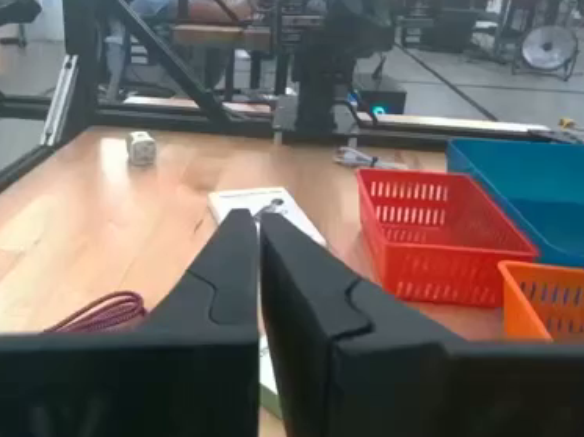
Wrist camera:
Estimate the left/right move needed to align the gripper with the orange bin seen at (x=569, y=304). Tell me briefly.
Taken left-right from the claw, the orange bin seen at (x=569, y=304) is located 23.2cm right.
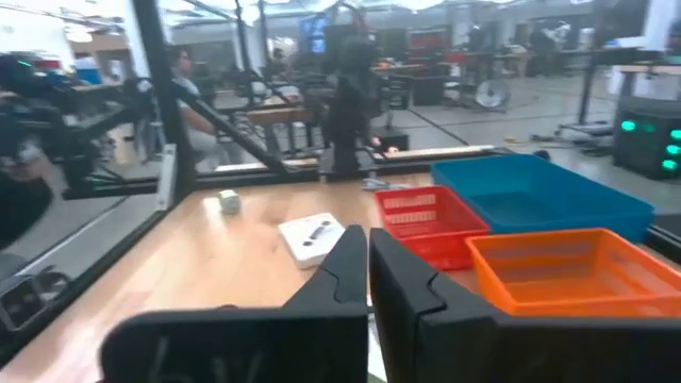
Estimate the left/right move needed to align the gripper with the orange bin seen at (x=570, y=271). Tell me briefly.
Taken left-right from the claw, the orange bin seen at (x=570, y=271) is located 24.4cm right.
